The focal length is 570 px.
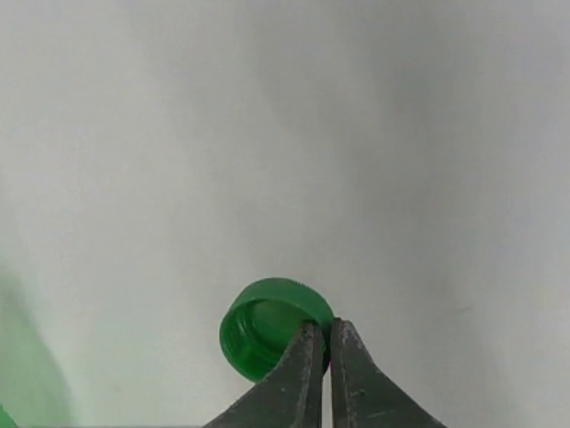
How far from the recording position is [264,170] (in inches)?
8.97

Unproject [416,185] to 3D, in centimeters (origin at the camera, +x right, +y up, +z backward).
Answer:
(4.7, 1.0, -20.0)

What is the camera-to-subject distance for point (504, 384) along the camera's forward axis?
19.4 cm

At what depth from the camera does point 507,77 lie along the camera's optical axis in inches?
7.15

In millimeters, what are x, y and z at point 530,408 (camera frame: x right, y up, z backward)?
(88, -70, -191)

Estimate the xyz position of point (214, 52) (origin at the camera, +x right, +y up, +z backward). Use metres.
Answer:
(-0.027, 0.063, -0.232)

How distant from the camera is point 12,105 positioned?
0.288 metres

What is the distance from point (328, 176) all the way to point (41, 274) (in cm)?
16.9

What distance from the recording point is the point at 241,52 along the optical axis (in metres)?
0.226

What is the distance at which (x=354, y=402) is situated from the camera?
87 millimetres

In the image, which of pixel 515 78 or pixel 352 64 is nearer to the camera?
pixel 515 78

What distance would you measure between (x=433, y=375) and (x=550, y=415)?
0.143 feet

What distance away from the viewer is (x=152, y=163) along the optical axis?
9.98 inches

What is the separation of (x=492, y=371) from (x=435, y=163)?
78 mm

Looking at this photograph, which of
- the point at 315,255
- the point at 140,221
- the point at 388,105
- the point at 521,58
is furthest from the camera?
the point at 140,221

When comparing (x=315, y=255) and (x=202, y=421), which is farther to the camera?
(x=202, y=421)

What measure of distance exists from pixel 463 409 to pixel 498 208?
3.06 inches

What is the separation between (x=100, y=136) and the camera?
0.870 ft

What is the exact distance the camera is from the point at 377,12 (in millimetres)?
199

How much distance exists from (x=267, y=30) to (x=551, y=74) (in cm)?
10.3

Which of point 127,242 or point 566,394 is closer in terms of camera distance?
point 566,394

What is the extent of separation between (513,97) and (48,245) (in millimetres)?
228

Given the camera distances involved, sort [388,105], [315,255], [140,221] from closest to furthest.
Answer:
[388,105] → [315,255] → [140,221]
